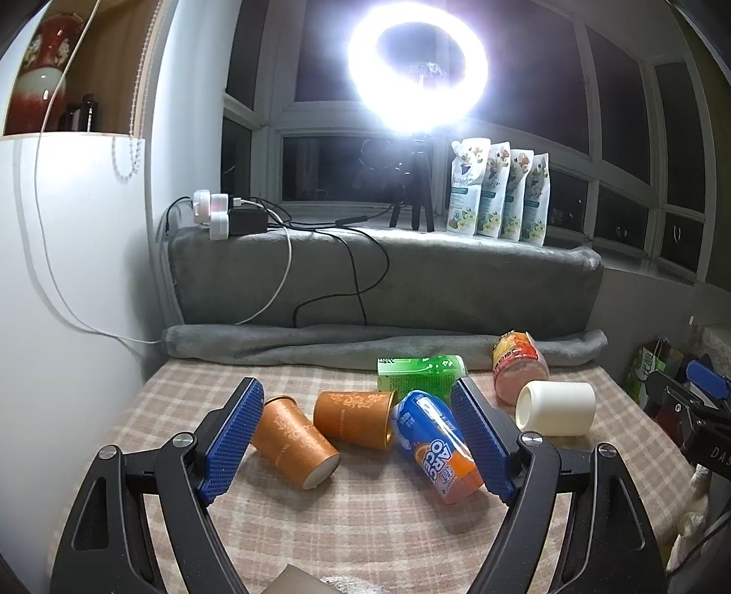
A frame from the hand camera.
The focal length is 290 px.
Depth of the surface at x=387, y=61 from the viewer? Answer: It's about 0.418 meters away.
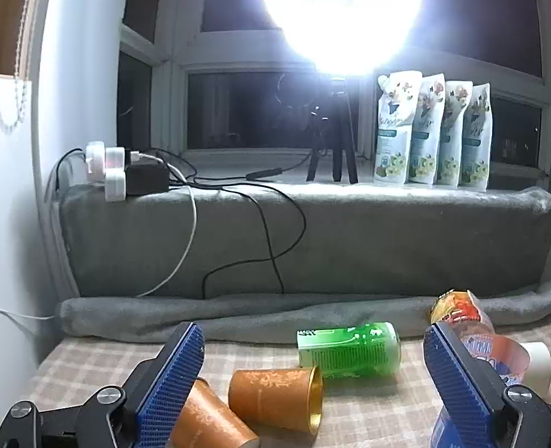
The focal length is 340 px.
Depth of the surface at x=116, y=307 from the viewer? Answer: It's about 0.439 meters away.
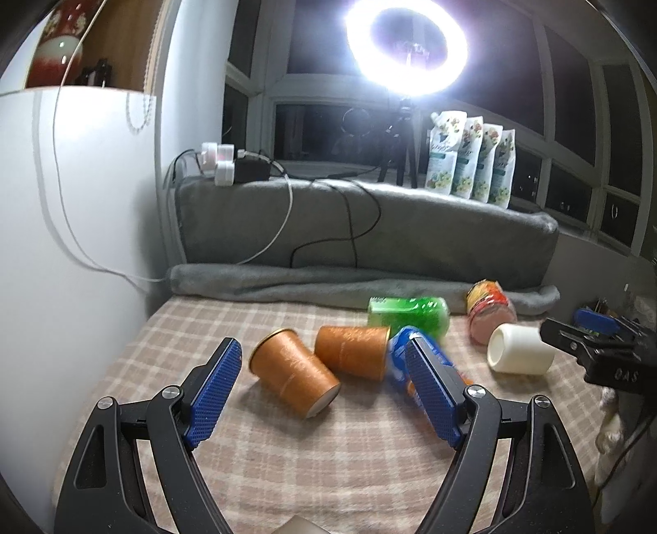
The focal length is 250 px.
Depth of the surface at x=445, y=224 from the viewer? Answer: It's about 0.414 meters away.
